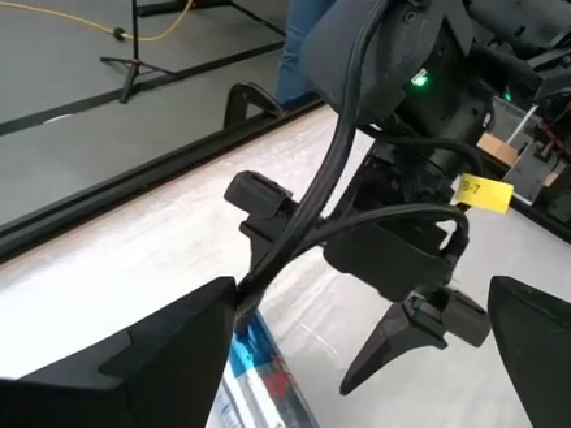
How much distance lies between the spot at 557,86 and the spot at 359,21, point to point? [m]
0.116 meters
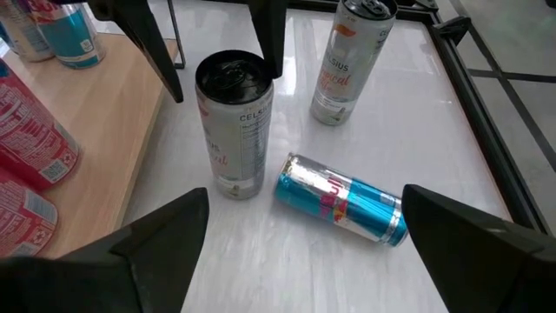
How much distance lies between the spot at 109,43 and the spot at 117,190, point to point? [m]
0.219 meters
